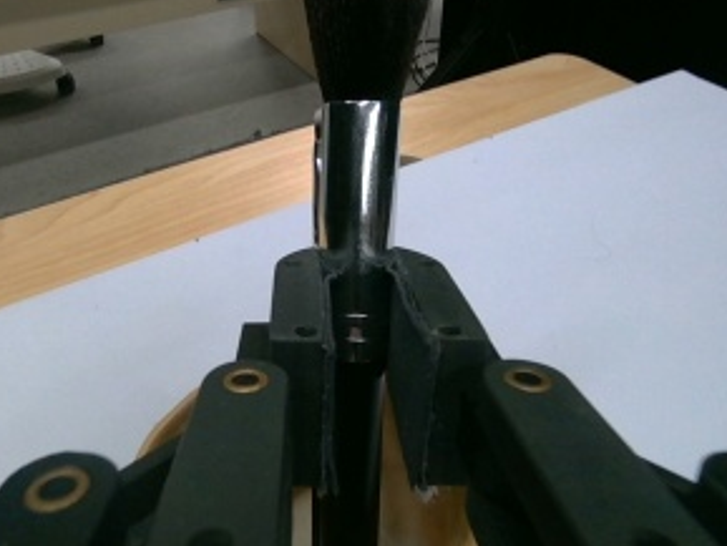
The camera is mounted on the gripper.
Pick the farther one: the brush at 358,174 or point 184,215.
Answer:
point 184,215
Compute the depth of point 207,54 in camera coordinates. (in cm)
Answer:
180.3 cm
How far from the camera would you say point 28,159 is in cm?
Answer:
132.0 cm
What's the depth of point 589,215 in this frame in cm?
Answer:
30.9 cm
